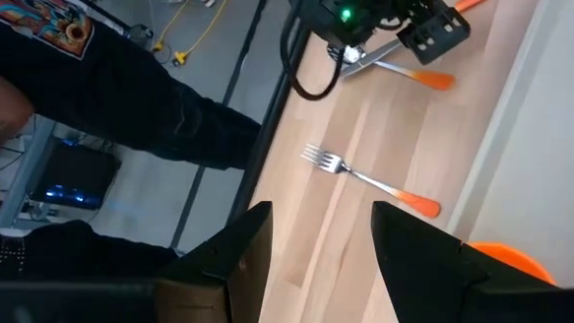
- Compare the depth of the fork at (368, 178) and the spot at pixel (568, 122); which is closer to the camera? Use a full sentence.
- Between the fork at (368, 178) and the spot at pixel (568, 122), the one more in the foreground is the spot at pixel (568, 122).
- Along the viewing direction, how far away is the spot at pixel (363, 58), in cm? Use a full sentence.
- In this image, the depth of the spot at pixel (363, 58) is roughly 49.5cm.
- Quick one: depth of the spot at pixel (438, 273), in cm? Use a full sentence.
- Seen from the camera, the spot at pixel (438, 273) lies at a depth of 6.7cm.
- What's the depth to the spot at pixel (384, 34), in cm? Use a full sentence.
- The range from the camera to the spot at pixel (384, 34) is 49.7cm.
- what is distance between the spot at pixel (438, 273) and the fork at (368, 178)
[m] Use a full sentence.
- The spot at pixel (438, 273) and the fork at (368, 178) are 0.382m apart.
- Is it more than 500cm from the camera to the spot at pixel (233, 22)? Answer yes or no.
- No
